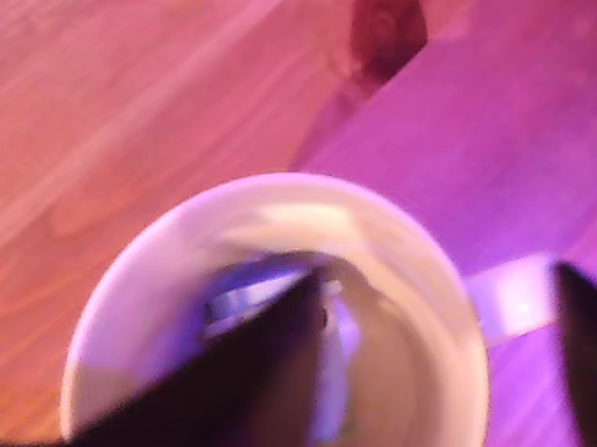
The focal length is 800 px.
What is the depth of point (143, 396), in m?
0.091
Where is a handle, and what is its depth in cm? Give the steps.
Pixel: (511, 293)
Opposite edges: (507, 262), (531, 330)
Apparent span = √((531 - 507)² + (330 - 262)²) = 72 px
True span ≈ 1.5 cm
Depth = focal length × true span / apparent span = 800 × 1.5 / 72 = 16.7 cm
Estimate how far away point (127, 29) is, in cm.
25.7
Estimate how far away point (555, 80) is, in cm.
25.9
